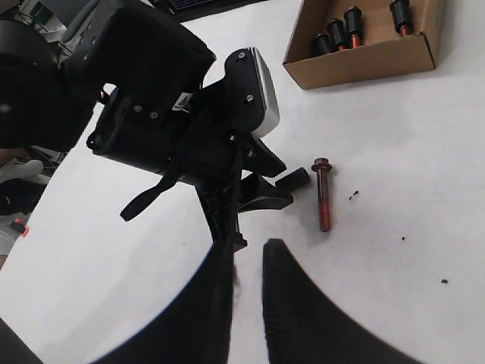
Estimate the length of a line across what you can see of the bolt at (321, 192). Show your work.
Actual span ≈ 7.2 cm
Edge pixels: (321, 158), (321, 230)
Span in the image = 230 − 158 = 72 px
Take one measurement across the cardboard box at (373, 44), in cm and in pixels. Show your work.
Actual span ≈ 15.3 cm
Edge pixels: (289, 44), (439, 44)
Span in the image = 439 − 289 = 150 px
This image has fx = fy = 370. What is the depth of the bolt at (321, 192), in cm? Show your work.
Depth = focal length × actual span ÷ span in the image = 370 × 7.2 ÷ 72 = 37.0 cm
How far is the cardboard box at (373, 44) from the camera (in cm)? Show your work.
Depth = focal length × actual span ÷ span in the image = 370 × 15.3 ÷ 150 = 37.7 cm
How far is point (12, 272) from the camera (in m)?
0.655
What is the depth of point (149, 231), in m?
0.497
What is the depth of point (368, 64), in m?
0.385
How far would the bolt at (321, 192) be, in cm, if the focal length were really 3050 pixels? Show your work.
Depth = focal length × actual span ÷ span in the image = 3050 × 7.2 ÷ 72 = 305.0 cm
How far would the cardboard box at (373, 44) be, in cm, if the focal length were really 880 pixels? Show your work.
Depth = focal length × actual span ÷ span in the image = 880 × 15.3 ÷ 150 = 89.8 cm
